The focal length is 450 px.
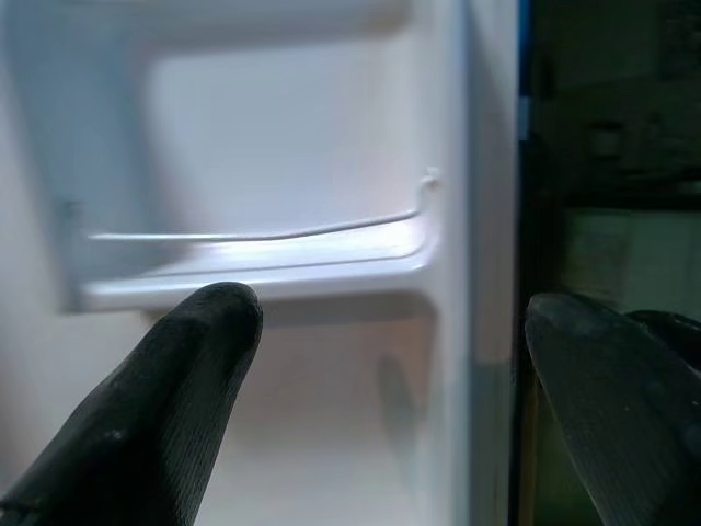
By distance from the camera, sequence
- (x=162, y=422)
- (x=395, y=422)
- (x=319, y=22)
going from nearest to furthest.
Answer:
(x=162, y=422) < (x=319, y=22) < (x=395, y=422)

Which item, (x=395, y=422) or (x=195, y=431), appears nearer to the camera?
(x=195, y=431)

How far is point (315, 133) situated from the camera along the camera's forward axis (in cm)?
22.8

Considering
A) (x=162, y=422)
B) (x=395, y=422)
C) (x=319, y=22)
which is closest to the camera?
(x=162, y=422)

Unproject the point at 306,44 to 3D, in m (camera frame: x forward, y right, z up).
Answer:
(0.218, -0.024, 0.106)

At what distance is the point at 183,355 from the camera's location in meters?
0.068

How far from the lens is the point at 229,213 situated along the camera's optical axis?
234mm

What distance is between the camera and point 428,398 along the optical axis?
271mm

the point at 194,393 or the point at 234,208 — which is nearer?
the point at 194,393

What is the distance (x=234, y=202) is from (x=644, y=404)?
0.206 meters

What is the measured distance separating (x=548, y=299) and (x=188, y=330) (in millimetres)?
72

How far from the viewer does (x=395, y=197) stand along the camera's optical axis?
0.229 m

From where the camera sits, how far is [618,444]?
7.0cm

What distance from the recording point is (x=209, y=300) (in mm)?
84

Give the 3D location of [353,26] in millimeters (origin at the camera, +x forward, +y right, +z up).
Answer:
(215, -1, 114)

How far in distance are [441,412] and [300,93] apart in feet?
0.661

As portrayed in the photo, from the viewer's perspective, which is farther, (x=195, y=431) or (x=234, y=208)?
(x=234, y=208)

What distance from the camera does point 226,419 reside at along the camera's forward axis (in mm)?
89

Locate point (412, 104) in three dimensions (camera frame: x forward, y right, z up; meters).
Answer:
(0.223, 0.029, 0.079)

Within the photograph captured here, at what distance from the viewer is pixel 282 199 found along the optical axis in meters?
0.234

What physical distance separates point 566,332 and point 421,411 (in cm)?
20.5

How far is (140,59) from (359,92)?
108 millimetres

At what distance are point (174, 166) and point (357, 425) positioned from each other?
0.608ft
